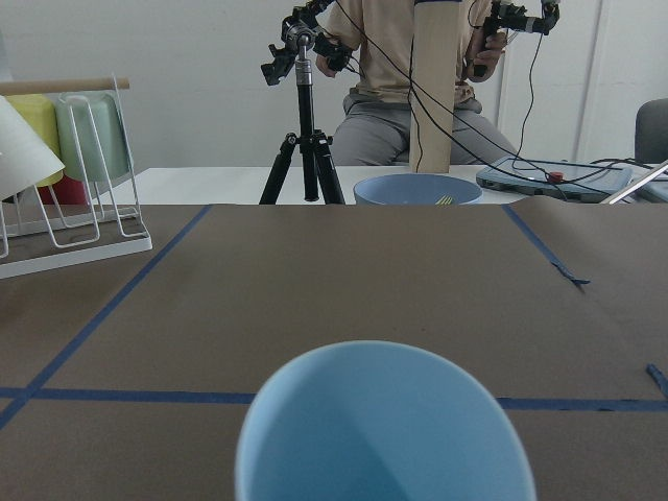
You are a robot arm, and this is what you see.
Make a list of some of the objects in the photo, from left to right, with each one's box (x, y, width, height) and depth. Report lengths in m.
- yellow cup: [6, 94, 58, 93]; 0.484 m
- black tripod: [260, 34, 85, 171]; 0.695 m
- blue bowl: [354, 173, 128, 32]; 0.829 m
- gray office chair: [635, 98, 33, 66]; 1.586 m

